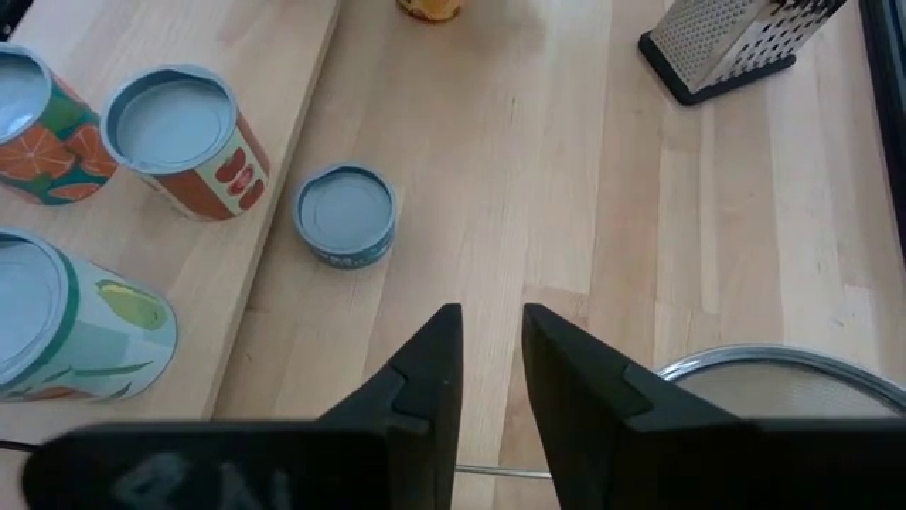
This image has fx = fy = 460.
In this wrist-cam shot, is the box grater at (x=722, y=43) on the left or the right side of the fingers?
right
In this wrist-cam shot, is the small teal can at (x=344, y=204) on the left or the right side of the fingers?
left
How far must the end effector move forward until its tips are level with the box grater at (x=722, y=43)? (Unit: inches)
10.6 in
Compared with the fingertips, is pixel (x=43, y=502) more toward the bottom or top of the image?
bottom
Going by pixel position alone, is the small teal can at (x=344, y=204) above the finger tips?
yes
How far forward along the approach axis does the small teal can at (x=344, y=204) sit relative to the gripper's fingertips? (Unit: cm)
19.4 cm
